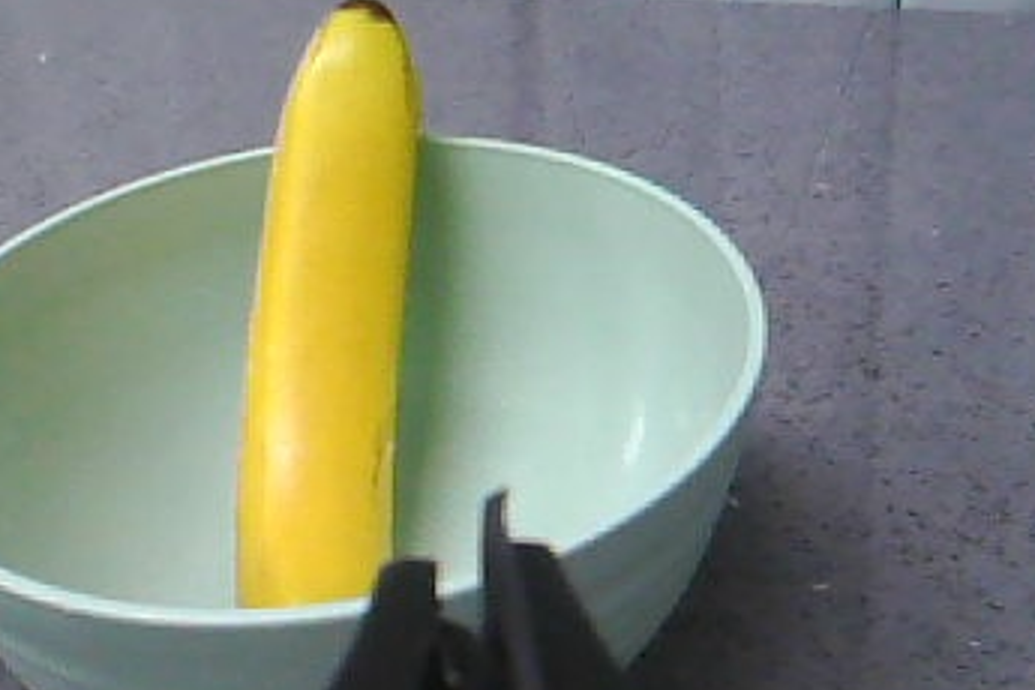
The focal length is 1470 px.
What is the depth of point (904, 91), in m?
0.661
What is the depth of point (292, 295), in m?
0.377
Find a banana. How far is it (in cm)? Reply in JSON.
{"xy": [328, 298], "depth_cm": 37.6}
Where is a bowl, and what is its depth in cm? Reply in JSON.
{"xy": [55, 418], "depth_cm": 38.7}
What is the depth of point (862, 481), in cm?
42.6
